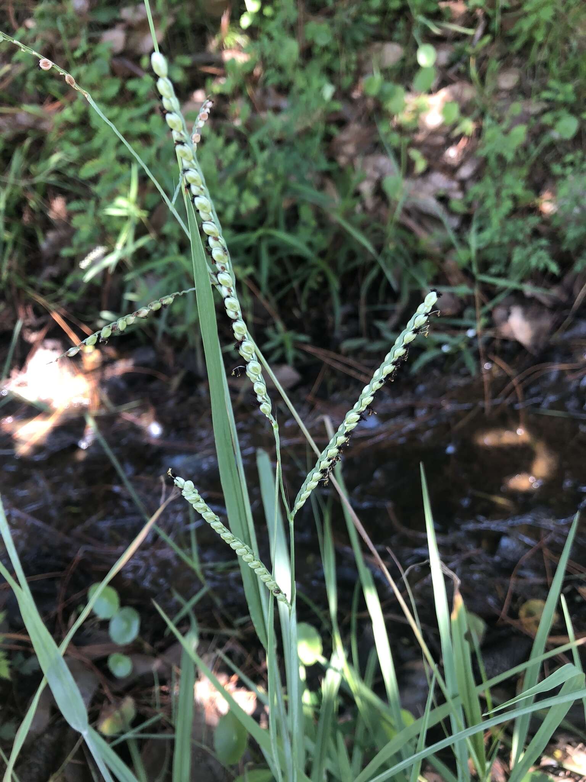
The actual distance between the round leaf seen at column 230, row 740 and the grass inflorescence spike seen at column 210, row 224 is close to 23 cm.
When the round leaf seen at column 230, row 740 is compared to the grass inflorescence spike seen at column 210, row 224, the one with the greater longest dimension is the grass inflorescence spike.
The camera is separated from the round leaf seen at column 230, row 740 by 24 cm.
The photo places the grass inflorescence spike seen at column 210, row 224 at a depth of 12 cm.
